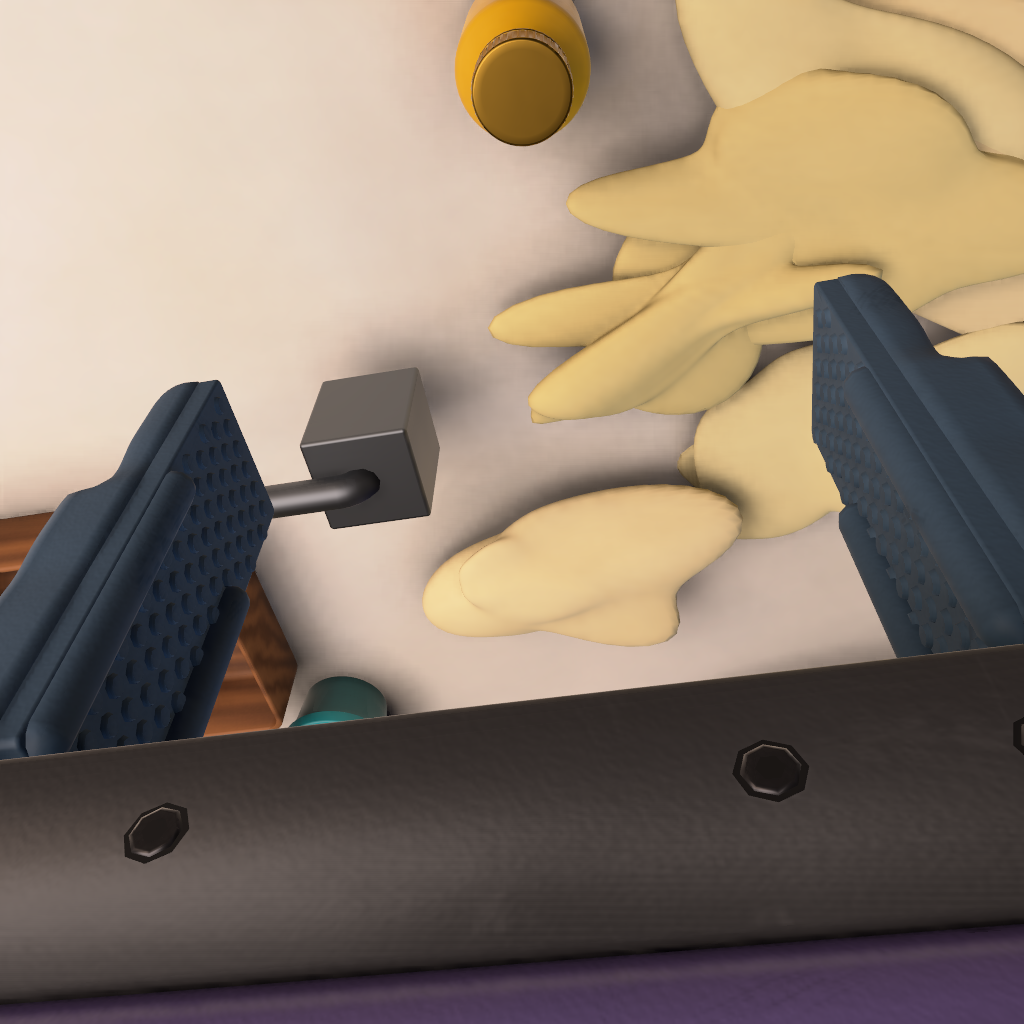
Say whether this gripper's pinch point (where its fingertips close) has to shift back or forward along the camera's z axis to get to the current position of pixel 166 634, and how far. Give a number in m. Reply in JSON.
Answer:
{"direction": "back", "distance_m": 0.031}

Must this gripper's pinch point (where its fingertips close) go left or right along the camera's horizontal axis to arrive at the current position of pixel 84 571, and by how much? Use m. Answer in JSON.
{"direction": "left", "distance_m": 0.053}

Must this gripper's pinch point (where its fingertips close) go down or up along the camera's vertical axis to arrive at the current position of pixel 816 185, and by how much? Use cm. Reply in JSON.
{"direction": "up", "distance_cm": 12.2}

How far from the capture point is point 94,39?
0.400 meters

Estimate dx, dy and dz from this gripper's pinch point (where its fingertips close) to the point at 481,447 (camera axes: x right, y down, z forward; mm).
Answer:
(-19, -19, 374)

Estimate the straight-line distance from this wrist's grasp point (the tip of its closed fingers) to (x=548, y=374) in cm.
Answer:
30.2

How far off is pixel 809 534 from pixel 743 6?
1.013ft

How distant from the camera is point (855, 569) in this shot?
22.75 inches

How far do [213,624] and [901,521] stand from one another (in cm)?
9.6

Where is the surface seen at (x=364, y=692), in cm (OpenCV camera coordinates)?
(-10.3, 12.5, 63.4)

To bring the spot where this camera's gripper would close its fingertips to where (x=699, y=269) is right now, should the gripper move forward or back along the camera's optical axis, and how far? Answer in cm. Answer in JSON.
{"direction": "forward", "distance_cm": 26.8}

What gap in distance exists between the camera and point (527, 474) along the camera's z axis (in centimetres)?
53.7

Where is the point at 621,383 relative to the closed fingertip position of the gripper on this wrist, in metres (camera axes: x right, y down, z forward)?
(0.052, -0.045, 0.290)

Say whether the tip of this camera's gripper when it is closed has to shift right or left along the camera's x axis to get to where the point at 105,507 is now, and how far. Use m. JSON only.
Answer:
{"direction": "left", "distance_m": 0.055}

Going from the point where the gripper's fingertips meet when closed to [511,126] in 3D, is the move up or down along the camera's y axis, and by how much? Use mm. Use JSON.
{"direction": "up", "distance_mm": 120}

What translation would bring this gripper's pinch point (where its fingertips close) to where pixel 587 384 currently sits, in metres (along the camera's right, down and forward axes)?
(0.035, -0.044, 0.289)

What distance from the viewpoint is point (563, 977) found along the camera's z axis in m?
0.052

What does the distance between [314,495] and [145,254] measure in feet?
0.531

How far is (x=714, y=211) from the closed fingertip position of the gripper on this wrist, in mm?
288

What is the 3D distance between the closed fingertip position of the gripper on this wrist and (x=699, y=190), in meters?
0.286
